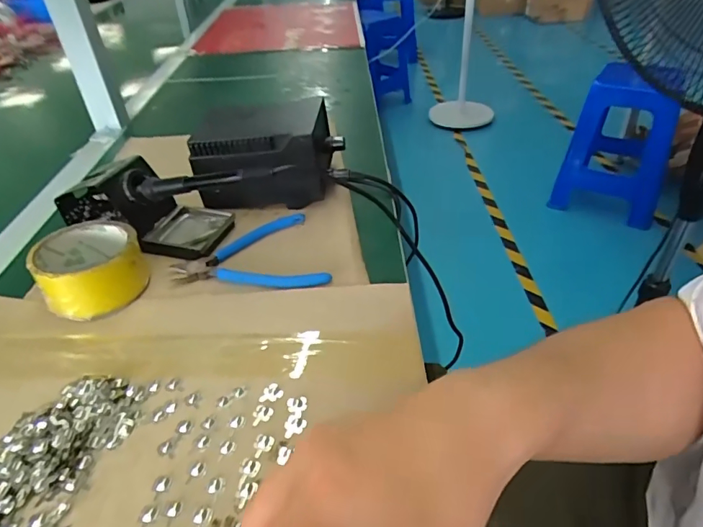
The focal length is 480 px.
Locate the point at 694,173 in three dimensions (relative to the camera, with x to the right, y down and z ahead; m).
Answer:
(0.491, -0.129, 0.683)

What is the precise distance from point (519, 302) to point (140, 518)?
59.10 inches

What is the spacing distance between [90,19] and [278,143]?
0.39m

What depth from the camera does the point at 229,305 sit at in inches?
16.35

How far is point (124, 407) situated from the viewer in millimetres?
335

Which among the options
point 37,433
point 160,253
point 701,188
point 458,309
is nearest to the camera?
point 37,433

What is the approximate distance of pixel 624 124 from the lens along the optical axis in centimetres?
194.5

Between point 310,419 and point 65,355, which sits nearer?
point 310,419

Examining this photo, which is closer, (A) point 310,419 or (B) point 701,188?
(A) point 310,419

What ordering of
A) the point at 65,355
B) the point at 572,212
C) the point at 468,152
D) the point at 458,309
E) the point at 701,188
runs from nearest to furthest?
1. the point at 65,355
2. the point at 701,188
3. the point at 458,309
4. the point at 572,212
5. the point at 468,152

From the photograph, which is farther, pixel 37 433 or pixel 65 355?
pixel 65 355

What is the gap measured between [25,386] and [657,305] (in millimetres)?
468

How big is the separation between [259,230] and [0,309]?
23.8 centimetres

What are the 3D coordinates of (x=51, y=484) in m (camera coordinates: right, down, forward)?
(-0.184, 0.136, 0.293)

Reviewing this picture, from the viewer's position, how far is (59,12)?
63.0 centimetres

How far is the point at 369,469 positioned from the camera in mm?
202

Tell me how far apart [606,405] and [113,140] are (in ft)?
2.37

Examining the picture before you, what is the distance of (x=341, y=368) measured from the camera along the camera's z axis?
36.0 cm

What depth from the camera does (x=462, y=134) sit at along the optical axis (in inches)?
105.14

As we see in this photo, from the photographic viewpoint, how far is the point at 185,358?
1.210 feet

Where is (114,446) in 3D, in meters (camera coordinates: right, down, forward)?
(-0.156, 0.120, 0.314)

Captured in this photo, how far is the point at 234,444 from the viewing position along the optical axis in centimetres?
31.0

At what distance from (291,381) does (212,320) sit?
99mm
